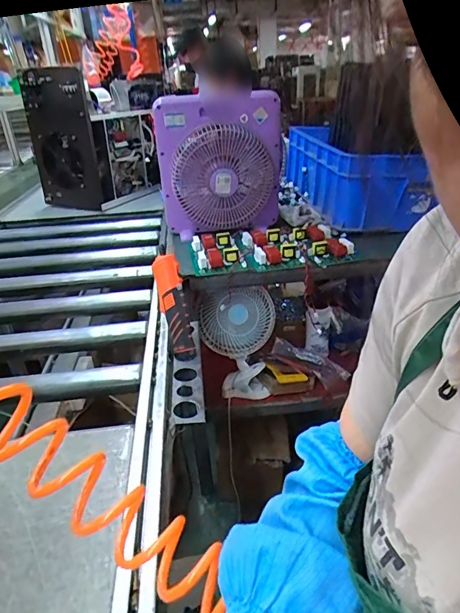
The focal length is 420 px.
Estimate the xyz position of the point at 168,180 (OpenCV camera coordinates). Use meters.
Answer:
(-0.159, -0.325, 1.095)

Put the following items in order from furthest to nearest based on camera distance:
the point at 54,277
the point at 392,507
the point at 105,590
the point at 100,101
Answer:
the point at 100,101
the point at 54,277
the point at 105,590
the point at 392,507

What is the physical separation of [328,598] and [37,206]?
1.574 meters

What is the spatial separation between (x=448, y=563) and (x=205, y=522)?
1.186 meters

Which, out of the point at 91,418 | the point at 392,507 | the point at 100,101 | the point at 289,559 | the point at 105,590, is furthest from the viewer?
the point at 100,101

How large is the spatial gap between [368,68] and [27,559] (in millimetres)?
1197

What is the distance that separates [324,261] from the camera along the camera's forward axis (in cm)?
98.1

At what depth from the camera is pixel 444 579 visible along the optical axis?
0.205 m

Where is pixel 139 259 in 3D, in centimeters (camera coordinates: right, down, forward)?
(-25.8, -13.2, 120.7)

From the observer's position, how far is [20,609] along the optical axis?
386 millimetres

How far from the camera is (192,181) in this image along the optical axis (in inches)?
41.56

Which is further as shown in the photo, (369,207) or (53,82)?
(53,82)

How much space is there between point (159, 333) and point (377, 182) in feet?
2.102

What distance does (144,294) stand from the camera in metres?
0.986

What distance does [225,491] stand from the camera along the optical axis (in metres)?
1.297

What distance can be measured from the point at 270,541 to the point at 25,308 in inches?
32.26

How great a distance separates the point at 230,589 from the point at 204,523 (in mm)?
1060

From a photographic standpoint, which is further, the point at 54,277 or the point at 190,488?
the point at 190,488

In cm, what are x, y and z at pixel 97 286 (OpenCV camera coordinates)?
(-33.9, -5.0, 108.6)

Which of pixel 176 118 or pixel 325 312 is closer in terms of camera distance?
pixel 176 118

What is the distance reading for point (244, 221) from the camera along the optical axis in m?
1.122

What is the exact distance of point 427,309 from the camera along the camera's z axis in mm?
247

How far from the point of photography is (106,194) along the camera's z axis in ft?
5.109
